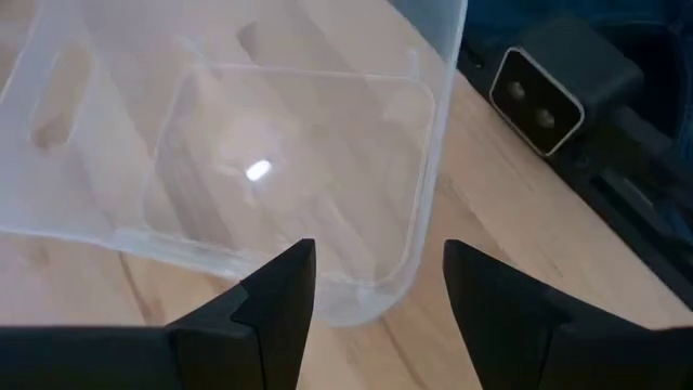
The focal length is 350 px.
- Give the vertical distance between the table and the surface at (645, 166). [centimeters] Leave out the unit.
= 3.2
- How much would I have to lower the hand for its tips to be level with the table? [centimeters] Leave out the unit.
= 7.5
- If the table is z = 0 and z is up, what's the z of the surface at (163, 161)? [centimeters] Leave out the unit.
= 0.0
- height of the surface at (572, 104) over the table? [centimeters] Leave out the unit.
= 5.2
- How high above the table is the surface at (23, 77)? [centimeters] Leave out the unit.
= 0.0
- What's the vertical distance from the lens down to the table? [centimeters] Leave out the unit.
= 18.5
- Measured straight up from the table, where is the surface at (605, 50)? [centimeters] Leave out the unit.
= 5.2
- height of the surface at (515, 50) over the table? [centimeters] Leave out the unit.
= 5.2
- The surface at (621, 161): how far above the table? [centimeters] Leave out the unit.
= 2.9
